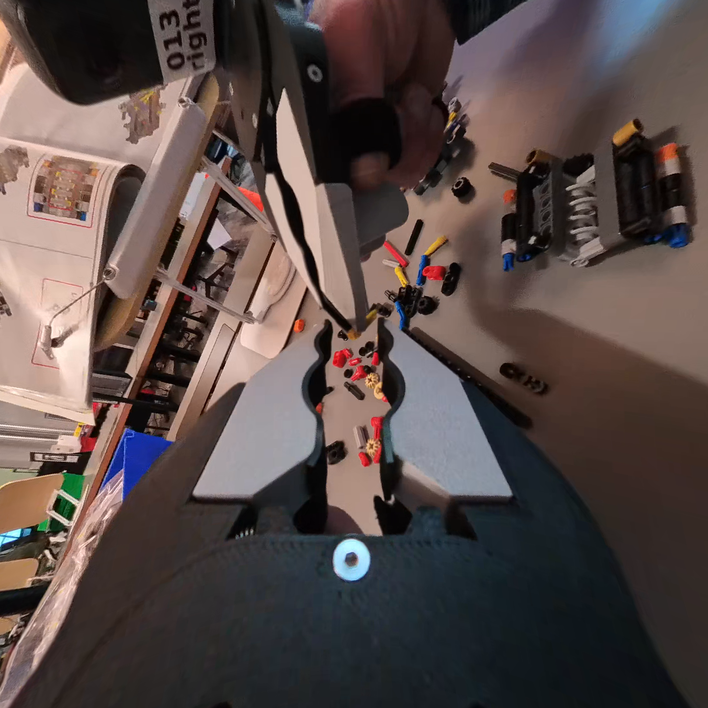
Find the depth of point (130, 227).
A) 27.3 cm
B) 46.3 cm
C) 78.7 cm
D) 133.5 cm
A)
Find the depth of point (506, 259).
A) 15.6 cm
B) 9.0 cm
A)
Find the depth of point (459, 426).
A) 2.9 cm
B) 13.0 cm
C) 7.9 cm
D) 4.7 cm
C)
